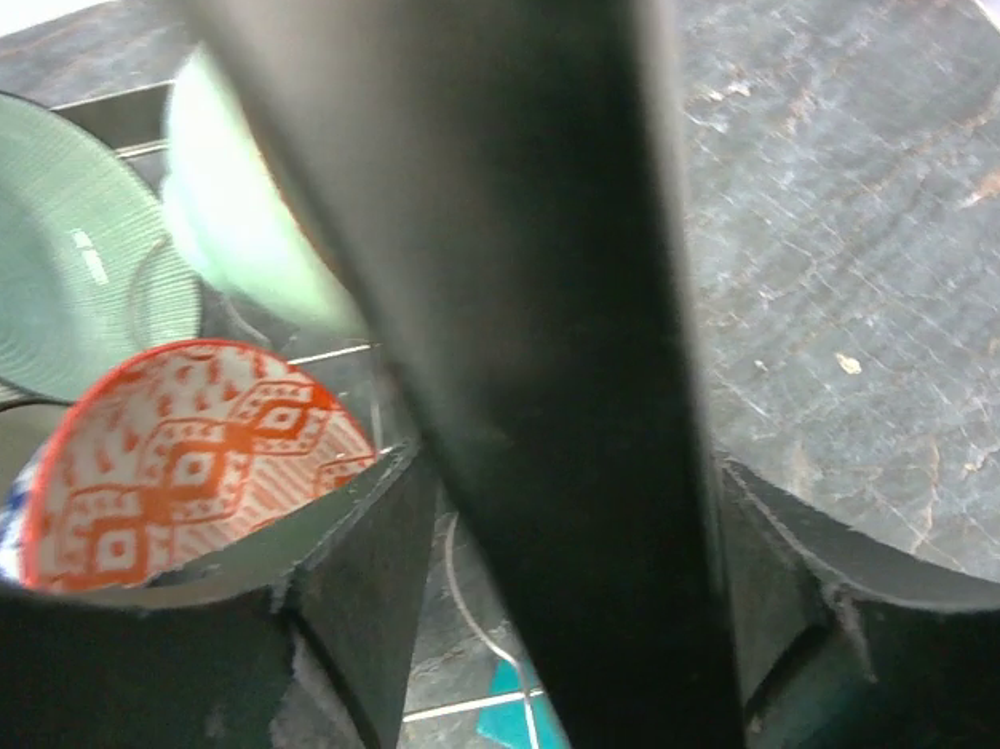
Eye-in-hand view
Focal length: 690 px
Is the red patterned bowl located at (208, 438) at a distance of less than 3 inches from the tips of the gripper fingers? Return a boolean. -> false
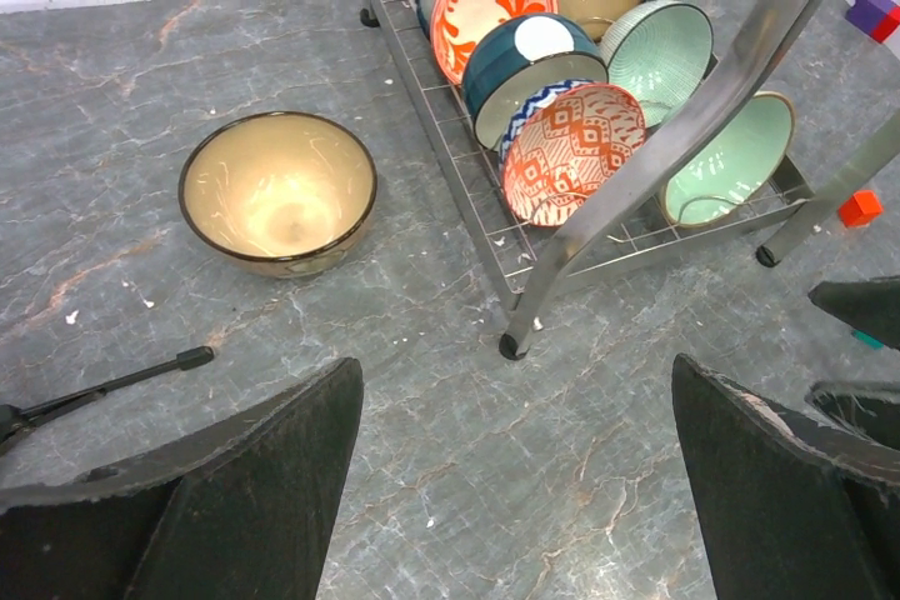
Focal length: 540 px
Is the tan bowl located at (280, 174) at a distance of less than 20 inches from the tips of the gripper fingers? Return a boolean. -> true
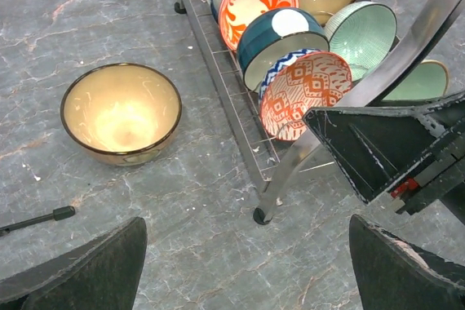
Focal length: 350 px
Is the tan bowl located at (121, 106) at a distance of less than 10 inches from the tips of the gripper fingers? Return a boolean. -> false
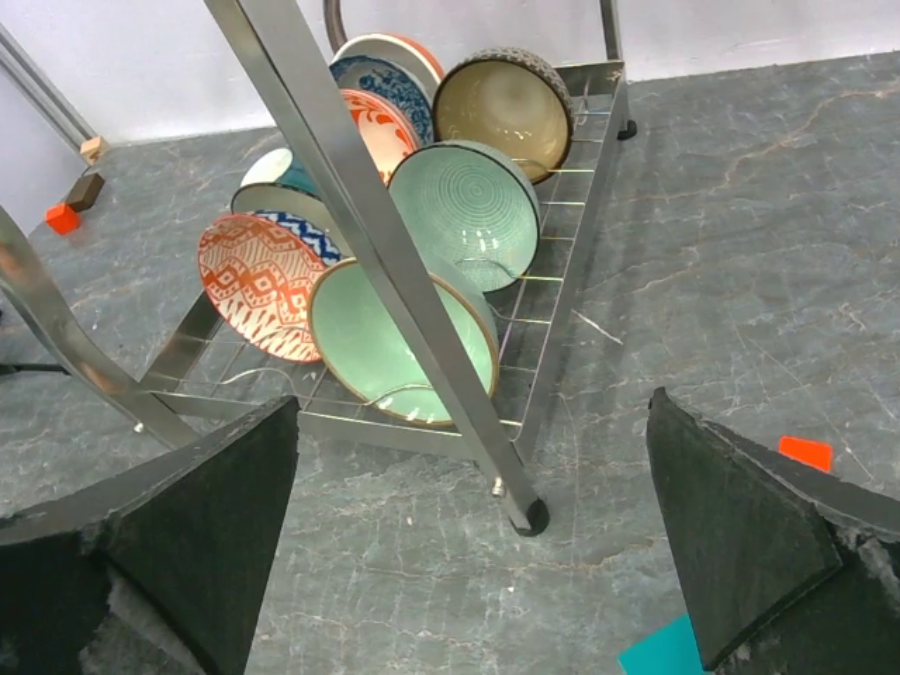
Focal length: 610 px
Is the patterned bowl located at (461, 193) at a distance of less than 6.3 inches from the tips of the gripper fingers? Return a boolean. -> false
